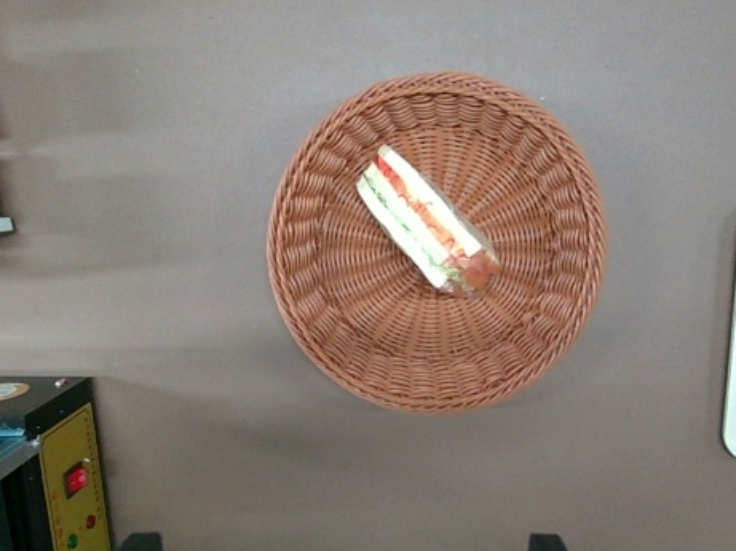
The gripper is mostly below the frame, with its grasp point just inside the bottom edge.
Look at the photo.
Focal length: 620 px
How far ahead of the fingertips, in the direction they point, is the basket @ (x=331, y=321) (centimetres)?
43.0
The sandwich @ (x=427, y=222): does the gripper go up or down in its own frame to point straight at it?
up
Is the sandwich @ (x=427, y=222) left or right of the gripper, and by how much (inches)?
right 1.5
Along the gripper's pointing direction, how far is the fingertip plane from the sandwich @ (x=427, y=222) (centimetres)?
34.2
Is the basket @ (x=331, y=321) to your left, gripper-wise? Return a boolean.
True
